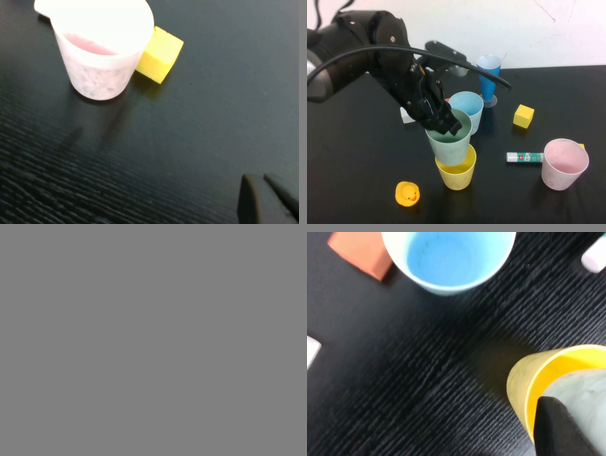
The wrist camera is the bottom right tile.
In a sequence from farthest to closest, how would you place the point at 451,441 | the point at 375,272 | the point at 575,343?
the point at 575,343, the point at 375,272, the point at 451,441

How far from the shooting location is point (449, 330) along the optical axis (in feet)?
0.84

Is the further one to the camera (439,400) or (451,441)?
(439,400)

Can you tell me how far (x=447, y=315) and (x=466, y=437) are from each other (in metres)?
0.11

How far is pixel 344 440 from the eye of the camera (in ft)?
0.81

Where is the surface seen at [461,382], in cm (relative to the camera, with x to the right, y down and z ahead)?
(0.3, 3.3, 25.6)

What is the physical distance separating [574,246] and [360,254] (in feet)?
0.63

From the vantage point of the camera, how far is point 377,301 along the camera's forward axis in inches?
10.01

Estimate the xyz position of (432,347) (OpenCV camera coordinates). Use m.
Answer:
(-0.022, 0.000, 0.255)

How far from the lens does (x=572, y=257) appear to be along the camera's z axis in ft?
0.88

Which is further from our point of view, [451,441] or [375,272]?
[375,272]

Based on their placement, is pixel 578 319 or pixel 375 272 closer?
pixel 375 272

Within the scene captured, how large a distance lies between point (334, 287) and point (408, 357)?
0.293 ft

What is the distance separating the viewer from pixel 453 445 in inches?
3.57

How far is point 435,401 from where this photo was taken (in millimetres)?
253

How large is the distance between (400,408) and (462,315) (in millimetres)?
100

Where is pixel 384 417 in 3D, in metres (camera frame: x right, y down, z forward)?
(-0.064, 0.062, 0.250)

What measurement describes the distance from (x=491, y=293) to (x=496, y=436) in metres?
0.13

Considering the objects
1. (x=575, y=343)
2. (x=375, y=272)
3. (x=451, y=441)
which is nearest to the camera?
(x=451, y=441)

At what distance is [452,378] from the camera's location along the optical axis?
25.5 centimetres

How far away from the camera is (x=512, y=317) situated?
0.26 m

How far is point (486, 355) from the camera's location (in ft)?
0.85

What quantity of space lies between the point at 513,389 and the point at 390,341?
0.12 metres
